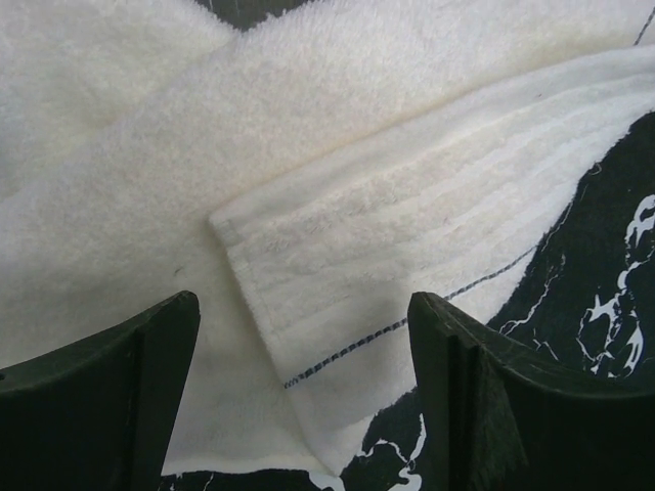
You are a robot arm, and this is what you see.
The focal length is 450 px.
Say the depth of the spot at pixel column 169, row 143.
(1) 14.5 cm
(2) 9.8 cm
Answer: 1
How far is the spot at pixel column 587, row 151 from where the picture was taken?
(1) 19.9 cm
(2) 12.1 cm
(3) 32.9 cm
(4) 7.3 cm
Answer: 1
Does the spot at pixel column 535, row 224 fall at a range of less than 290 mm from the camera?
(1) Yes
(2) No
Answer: 1
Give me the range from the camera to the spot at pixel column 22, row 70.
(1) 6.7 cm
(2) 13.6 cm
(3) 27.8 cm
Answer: 2
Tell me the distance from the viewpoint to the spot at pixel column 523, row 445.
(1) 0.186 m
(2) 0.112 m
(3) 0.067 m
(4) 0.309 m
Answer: 3
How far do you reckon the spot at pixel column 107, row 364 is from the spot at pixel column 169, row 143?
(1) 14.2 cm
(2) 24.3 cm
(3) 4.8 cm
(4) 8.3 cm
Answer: 4
